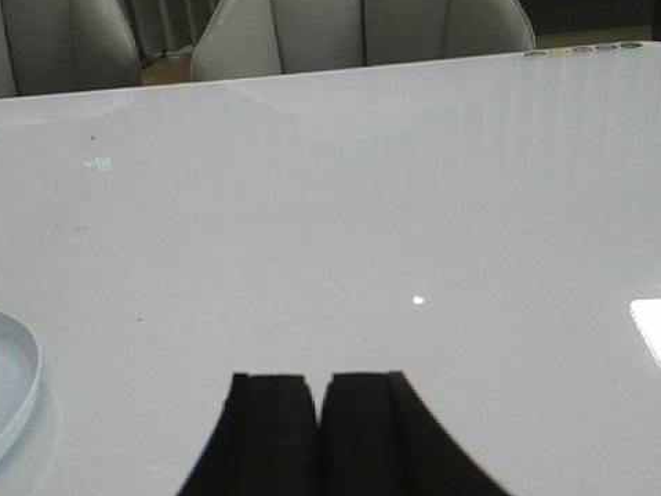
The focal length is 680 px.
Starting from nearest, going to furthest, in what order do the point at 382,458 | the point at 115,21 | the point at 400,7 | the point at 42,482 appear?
the point at 382,458
the point at 42,482
the point at 400,7
the point at 115,21

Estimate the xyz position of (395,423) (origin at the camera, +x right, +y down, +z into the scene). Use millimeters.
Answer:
(9, 26, 100)

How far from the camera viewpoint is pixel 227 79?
961 mm

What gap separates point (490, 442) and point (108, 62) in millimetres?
928

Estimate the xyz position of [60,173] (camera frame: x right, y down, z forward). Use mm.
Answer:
(-265, -73, 659)

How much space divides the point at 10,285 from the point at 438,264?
1.004ft

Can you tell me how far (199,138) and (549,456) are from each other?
0.502 m

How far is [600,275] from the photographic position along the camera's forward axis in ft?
1.428

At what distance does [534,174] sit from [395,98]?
24.1 centimetres

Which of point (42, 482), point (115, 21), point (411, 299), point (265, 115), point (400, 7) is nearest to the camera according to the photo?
point (42, 482)

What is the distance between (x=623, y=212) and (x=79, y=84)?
90.9 centimetres

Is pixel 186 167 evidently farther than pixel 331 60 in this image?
No

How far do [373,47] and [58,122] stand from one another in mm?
464

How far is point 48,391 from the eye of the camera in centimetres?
38.4

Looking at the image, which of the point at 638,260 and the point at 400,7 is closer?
the point at 638,260

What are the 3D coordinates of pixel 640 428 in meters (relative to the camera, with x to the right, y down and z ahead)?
(0.145, 0.085, 0.327)

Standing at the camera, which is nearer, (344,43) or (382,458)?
(382,458)

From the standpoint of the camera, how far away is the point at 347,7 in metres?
0.999

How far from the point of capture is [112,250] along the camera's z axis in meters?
0.517

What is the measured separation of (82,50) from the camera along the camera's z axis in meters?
1.087

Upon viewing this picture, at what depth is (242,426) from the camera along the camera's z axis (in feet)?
0.324

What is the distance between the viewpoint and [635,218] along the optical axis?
0.490m

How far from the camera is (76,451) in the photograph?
0.343 meters
